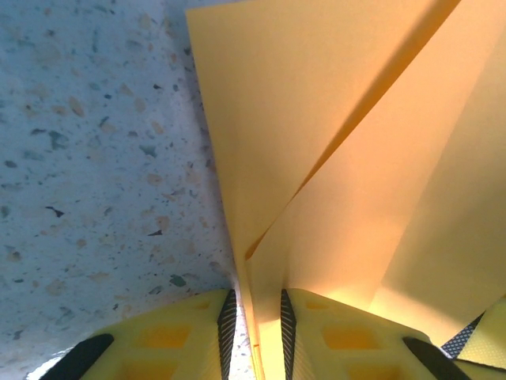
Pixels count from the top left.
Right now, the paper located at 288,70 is 7 centimeters from the gripper tips.
